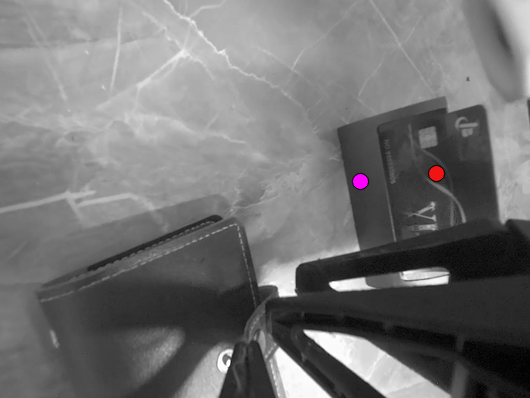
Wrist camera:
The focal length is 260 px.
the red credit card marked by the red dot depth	16 cm
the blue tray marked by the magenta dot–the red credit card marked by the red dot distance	4 cm
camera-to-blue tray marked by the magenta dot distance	17 cm
